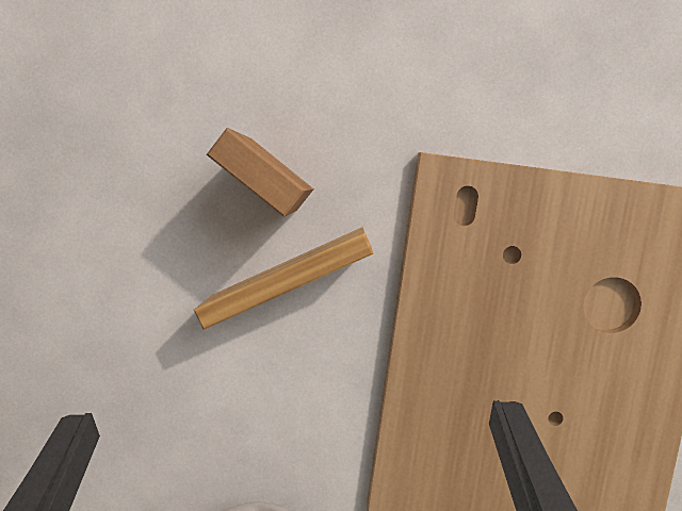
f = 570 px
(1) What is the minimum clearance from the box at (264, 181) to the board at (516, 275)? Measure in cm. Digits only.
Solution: 4
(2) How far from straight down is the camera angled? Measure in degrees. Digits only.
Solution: 7
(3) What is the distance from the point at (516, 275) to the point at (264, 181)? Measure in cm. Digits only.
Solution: 12
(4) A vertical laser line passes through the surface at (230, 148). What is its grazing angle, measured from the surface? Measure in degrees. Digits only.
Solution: 90
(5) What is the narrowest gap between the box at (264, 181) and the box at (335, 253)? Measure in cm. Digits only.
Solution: 2
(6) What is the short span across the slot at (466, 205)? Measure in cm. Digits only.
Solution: 1
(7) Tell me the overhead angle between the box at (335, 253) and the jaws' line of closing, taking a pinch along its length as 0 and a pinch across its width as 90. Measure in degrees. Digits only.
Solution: 23
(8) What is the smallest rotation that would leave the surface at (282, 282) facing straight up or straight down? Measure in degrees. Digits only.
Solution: 0
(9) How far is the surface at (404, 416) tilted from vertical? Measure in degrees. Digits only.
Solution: 90
